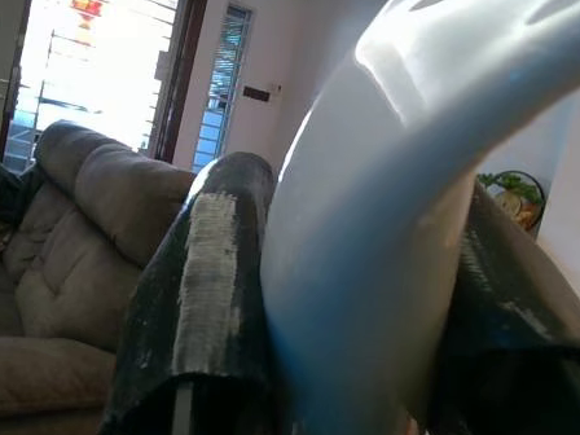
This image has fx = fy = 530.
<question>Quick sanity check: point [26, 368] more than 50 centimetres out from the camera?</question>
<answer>yes</answer>
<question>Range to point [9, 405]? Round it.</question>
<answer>90 centimetres</answer>
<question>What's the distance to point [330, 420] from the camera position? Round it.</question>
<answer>6 centimetres</answer>
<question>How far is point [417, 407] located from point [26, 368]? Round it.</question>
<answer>103 centimetres</answer>
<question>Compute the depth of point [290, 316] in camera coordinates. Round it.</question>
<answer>6 centimetres</answer>
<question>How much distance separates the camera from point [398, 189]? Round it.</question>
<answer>6 centimetres</answer>
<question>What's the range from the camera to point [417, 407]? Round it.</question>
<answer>6 centimetres</answer>
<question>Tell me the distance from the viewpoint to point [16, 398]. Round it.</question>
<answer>90 centimetres</answer>
